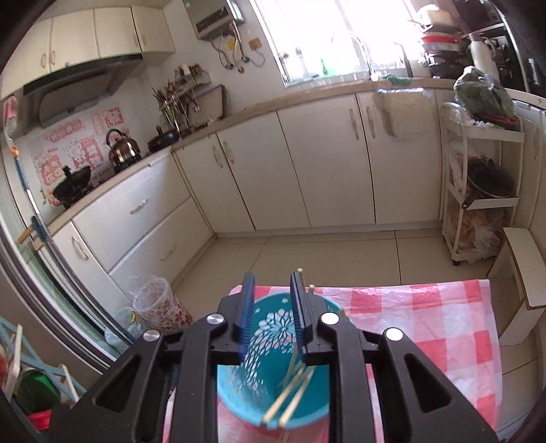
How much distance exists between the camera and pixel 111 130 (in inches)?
39.63

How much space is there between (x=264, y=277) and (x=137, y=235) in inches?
29.93

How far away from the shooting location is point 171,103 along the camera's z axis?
1.405 meters

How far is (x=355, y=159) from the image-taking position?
0.904 metres

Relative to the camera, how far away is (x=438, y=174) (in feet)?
2.488

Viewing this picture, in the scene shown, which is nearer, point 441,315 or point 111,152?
point 441,315

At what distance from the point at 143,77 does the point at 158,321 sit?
78.64 inches

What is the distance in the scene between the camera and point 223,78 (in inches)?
51.41

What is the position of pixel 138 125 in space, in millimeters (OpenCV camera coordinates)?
(-1193, -908, 1411)

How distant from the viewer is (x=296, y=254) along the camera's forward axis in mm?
1182

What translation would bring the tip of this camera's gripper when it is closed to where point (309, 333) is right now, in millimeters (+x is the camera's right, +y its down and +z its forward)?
(13, 4, -56)

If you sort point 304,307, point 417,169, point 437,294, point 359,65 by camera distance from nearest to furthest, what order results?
point 304,307 < point 437,294 < point 417,169 < point 359,65

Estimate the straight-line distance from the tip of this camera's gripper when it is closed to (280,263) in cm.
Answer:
104.0

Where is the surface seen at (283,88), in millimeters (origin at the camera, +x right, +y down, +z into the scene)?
(72, -1005, 1264)

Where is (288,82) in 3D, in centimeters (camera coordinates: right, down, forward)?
(11.2, -105.6, 125.5)

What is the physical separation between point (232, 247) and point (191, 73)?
1428 millimetres

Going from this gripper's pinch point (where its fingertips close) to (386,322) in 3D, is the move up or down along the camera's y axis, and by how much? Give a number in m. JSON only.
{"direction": "down", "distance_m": 0.118}

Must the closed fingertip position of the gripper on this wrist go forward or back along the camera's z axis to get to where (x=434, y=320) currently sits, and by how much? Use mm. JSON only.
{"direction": "forward", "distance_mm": 112}

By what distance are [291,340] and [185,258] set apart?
127.5 cm

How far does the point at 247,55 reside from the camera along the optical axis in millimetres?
1150

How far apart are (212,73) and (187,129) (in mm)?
515

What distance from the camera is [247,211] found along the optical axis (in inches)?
52.73

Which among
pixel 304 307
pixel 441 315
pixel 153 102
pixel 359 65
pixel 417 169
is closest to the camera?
pixel 304 307

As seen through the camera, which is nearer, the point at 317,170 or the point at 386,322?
the point at 386,322

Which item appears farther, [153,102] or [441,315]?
[153,102]

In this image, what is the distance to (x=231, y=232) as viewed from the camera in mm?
1515

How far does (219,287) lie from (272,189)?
2.096 feet
